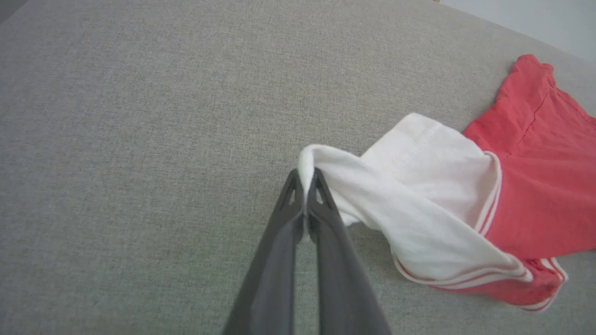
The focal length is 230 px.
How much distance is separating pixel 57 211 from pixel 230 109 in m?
0.12

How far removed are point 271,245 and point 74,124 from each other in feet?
0.55

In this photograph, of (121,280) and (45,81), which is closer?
(121,280)

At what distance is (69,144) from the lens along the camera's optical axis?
0.14m

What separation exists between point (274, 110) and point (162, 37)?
0.388ft

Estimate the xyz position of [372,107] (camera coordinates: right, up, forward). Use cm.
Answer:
(6.5, 4.5, 19.7)

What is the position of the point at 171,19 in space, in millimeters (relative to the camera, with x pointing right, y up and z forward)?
(-115, 128, 202)

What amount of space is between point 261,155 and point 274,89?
0.198ft

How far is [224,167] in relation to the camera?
0.497ft

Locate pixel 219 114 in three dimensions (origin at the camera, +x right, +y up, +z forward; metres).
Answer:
(-0.057, 0.033, 0.167)

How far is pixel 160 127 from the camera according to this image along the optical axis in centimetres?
15.5

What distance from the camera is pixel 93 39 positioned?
0.18m

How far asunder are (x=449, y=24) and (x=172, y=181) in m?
0.38

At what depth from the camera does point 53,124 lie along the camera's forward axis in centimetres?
14.3

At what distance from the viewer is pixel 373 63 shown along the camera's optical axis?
22.2 centimetres

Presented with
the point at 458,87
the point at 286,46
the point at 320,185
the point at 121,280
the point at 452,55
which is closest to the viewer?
the point at 320,185

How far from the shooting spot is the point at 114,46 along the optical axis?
0.18m

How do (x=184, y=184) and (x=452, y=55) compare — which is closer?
(x=184, y=184)

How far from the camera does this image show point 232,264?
5.18 inches

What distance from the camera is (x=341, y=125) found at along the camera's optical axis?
18.3 cm

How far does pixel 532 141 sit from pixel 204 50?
0.32 m

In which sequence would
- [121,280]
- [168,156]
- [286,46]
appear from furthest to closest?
[286,46], [168,156], [121,280]

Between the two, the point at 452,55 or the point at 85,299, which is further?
the point at 452,55
